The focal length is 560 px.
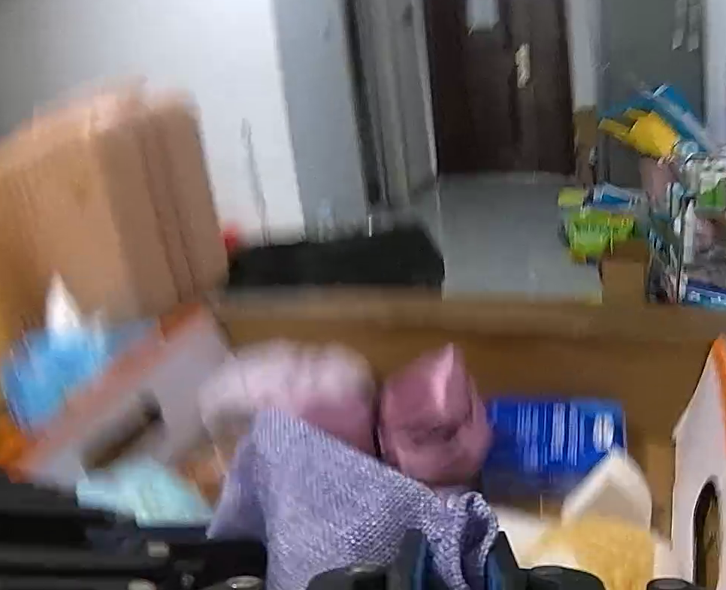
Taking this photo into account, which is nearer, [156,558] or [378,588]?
[378,588]

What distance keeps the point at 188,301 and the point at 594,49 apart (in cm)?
260.3

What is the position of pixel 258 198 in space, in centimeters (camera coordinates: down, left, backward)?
(-50.9, 54.5, -285.9)

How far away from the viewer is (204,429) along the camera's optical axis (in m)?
0.344

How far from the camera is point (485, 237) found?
3089 mm

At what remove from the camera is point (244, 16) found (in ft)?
8.161

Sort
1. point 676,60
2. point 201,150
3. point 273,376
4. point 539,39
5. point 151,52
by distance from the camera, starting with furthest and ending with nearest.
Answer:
1. point 539,39
2. point 151,52
3. point 676,60
4. point 201,150
5. point 273,376

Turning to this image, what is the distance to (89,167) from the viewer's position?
427 mm

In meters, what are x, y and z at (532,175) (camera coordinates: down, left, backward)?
(-1.019, -1.343, -4.393)

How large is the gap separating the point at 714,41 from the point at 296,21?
6.523 feet

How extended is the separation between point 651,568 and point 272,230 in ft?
9.363

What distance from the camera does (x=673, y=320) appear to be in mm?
402

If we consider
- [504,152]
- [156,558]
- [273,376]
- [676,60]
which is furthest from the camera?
[504,152]

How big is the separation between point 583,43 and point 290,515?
14.815ft

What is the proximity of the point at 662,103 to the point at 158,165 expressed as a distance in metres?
2.190

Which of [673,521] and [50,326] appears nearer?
[673,521]

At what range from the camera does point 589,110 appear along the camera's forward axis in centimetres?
375.4

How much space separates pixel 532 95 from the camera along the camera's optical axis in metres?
4.147

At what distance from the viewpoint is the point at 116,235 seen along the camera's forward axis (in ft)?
1.464

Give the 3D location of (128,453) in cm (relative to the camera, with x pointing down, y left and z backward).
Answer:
(8.5, 14.0, -29.8)

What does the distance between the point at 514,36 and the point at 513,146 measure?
938mm

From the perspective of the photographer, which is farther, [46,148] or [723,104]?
[723,104]

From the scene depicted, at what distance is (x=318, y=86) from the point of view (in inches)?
115.41
